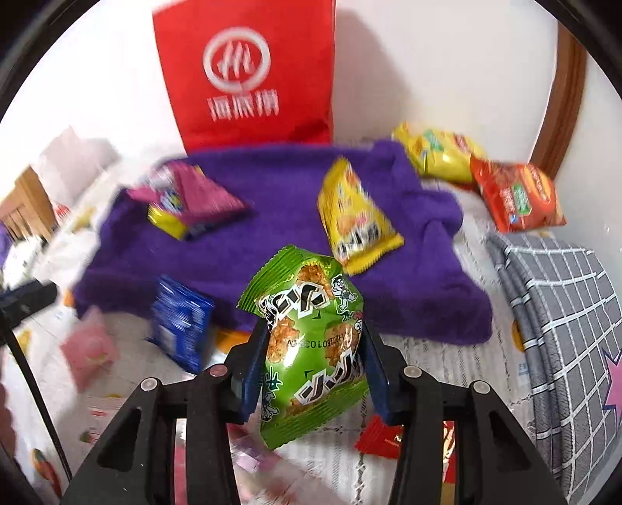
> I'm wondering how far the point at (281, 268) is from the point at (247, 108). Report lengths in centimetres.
25.3 cm
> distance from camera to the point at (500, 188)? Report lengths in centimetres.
22.1 cm
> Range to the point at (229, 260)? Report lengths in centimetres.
19.7 cm
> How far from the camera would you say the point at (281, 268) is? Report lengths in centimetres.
10.9 cm
